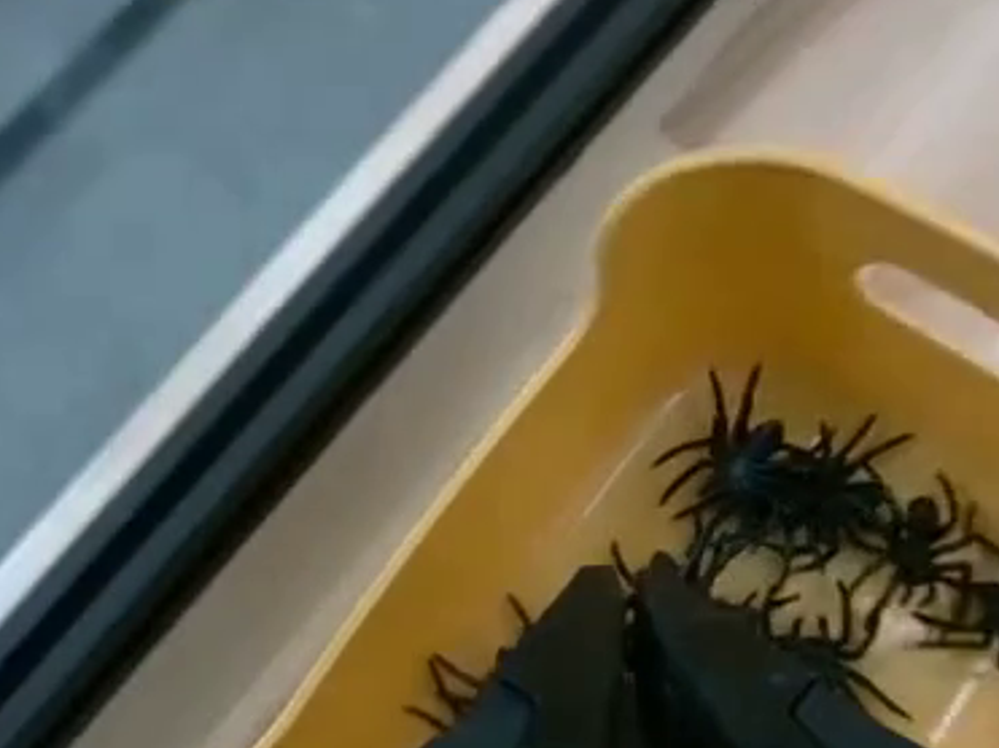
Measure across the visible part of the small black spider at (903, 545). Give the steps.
True size ≈ 1.9 cm
Edge pixels: (883, 510), (936, 600)
Apparent size = sqrt((936 - 883)^2 + (600 - 510)^2) = 104 px
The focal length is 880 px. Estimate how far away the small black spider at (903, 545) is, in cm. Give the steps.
Depth = focal length * true size / apparent size = 880 * 1.9 / 104 = 16.1 cm
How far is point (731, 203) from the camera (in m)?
0.131
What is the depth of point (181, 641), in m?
0.182
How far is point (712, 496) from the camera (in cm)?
16.7
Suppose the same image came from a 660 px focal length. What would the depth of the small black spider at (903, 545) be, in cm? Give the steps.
Depth = focal length * true size / apparent size = 660 * 1.9 / 104 = 12.1 cm
